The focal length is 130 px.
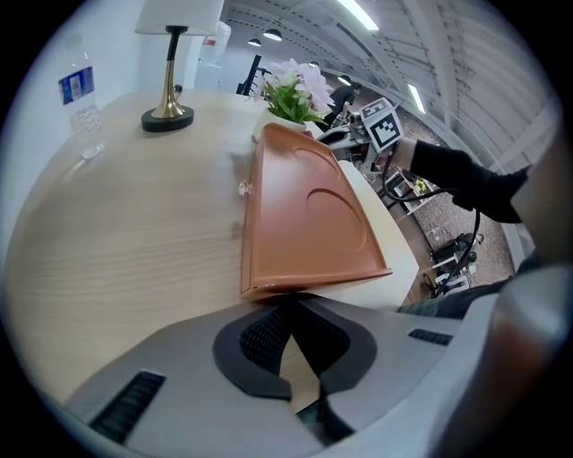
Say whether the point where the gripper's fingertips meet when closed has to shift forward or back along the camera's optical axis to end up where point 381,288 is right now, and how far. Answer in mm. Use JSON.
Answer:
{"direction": "forward", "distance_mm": 115}

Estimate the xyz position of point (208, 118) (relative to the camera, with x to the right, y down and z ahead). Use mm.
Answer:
(-215, -294, 277)

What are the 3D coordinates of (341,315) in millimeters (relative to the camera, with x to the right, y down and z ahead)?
(32, 52, 67)

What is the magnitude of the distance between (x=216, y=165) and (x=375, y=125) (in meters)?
0.29

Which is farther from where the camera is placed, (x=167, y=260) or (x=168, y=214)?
(x=168, y=214)

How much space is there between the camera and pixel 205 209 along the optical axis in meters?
0.16

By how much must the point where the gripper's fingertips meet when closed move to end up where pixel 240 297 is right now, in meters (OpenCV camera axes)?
(-0.057, 0.022, 0.019)

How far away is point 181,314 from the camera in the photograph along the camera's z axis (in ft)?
0.31

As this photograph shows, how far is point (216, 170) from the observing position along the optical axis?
0.20 meters

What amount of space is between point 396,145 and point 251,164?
298mm

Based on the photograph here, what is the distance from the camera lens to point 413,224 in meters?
3.11

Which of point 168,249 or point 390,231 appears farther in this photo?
point 390,231

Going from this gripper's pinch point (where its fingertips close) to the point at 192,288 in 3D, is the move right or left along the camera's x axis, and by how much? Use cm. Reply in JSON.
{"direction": "left", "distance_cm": 10.4}

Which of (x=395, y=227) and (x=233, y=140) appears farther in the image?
(x=395, y=227)

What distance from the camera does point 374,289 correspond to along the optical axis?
21.6cm

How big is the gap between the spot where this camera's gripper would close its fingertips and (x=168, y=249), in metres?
0.14

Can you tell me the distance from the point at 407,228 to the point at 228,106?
403.5 cm

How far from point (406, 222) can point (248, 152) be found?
419.5cm

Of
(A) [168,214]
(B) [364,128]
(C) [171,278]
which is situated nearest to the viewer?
(C) [171,278]

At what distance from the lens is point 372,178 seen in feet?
10.62

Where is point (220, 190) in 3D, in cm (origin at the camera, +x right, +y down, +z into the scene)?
(-9.9, -5.4, 18.5)

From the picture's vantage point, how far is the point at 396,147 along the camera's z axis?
8.25 inches

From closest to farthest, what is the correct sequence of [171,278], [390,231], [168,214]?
[171,278] → [168,214] → [390,231]

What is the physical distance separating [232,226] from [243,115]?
1.381ft

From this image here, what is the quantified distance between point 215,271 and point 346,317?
12.9 centimetres

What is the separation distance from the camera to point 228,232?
160 mm

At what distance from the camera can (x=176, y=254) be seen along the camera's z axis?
0.394 feet
